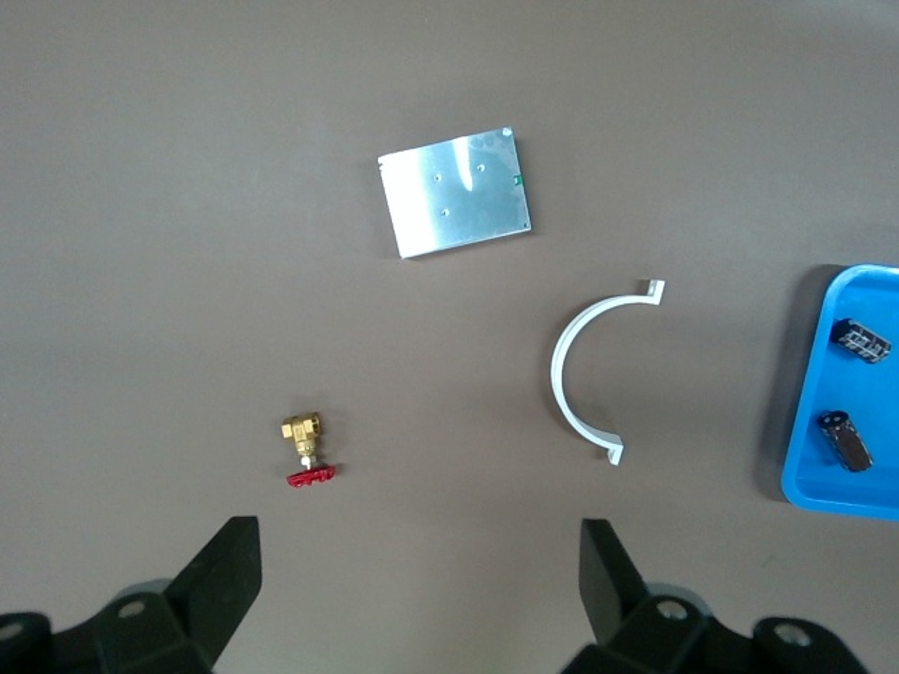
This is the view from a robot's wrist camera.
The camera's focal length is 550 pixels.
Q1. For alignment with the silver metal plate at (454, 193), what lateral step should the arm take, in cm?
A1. Relative to the jaws, the side-to-side position of the silver metal plate at (454, 193) is 1 cm right.

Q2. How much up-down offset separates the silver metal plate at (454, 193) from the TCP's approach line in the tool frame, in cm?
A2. The gripper's vertical error to the silver metal plate at (454, 193), expressed in its own frame, is 17 cm up.

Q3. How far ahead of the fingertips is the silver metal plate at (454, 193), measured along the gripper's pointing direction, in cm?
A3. Looking down the gripper's axis, the fingertips are behind the silver metal plate at (454, 193) by 38 cm.

